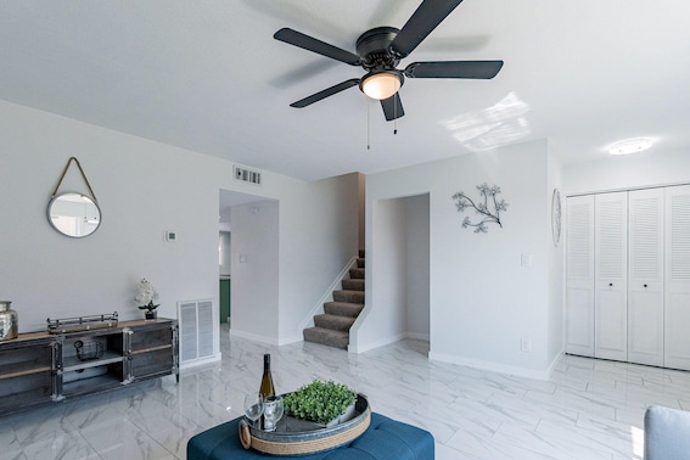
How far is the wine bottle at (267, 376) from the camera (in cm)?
185.3
